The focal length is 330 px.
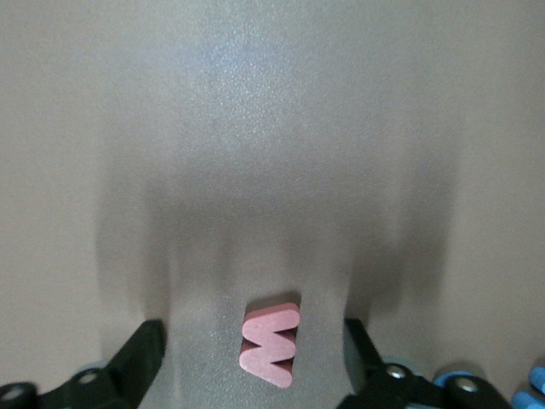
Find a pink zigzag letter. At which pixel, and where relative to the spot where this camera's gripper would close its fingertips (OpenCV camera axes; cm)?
(271, 345), offset (0.9, 0.1, -2.1)

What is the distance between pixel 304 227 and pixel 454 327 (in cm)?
8.3

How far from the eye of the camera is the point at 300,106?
138 millimetres

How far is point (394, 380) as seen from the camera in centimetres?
10.1

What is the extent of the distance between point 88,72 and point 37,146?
0.130ft

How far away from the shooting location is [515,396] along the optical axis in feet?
0.496

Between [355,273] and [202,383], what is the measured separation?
0.088 meters

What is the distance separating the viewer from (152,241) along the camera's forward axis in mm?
146

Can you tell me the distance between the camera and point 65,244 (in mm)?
146

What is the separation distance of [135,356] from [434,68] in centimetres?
16.4

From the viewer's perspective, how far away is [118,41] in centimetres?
13.6

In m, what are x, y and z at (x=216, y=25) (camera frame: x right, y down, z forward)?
(-0.024, -0.074, 0.135)

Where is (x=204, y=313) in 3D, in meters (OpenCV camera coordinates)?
(-0.032, 0.049, 0.149)

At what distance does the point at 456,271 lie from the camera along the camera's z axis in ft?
0.478

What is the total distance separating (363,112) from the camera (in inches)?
5.43
